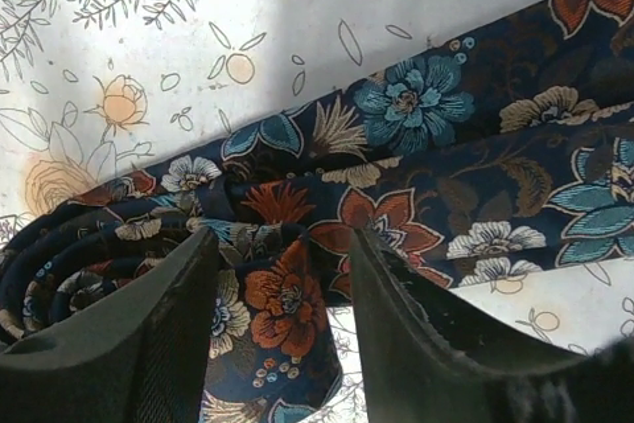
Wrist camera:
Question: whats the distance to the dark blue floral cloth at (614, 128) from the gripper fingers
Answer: 8cm.

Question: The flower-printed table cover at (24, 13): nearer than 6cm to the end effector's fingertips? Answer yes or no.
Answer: No.

